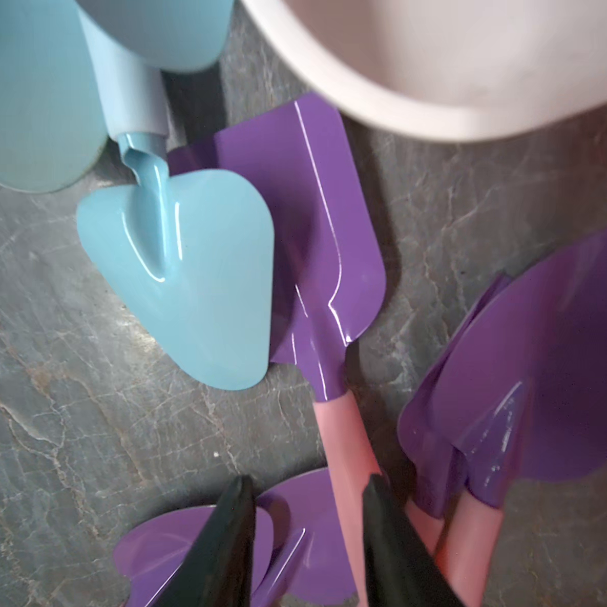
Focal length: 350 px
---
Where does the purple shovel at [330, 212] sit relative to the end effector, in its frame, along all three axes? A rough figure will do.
0 inches right, 2 inches up, 3 inches forward
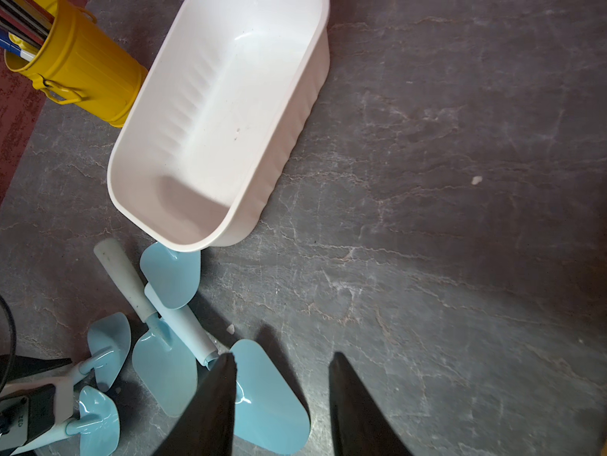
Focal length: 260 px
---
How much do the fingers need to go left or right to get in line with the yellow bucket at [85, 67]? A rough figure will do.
9 inches left
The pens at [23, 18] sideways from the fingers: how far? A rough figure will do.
9 inches left
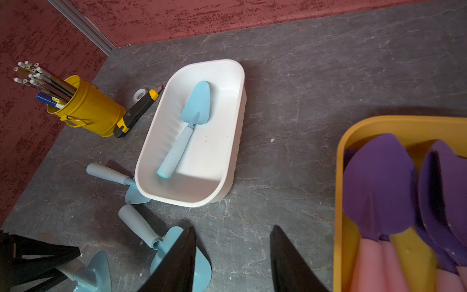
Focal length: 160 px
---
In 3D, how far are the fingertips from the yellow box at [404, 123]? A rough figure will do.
around 9 inches
